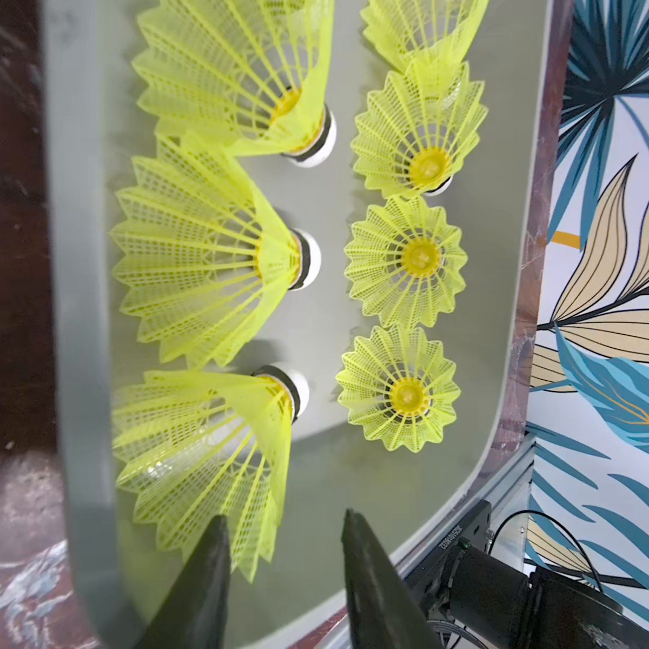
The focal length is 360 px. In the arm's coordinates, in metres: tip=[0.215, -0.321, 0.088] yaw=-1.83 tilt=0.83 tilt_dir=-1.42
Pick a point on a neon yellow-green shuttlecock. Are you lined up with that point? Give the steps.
Neon yellow-green shuttlecock: at (404, 253)
Going straight down, the gripper lands at: (178, 448)
Offset right in the picture ≈ 0.147 m
Offset up in the picture ≈ 0.067 m
Picture right, in the arm's axes = (cos(yaw), sin(yaw)) = (cos(-1.83), sin(-1.83)) = (-0.256, -0.967)
Picture up, in the arm's axes = (-sin(yaw), cos(yaw)) = (0.967, -0.256)
Move = offset right × picture right + offset up × picture up = 0.147 × (-0.256, -0.967) + 0.067 × (0.967, -0.256) = (0.027, -0.159) m
New position = tip + move = (0.215, -0.321) + (0.027, -0.159) = (0.242, -0.480) m
Length of the move = √(0.027² + (-0.159)²) = 0.161 m
Lined up (within 0.02 m)? 0.161 ≥ 0.02, so no
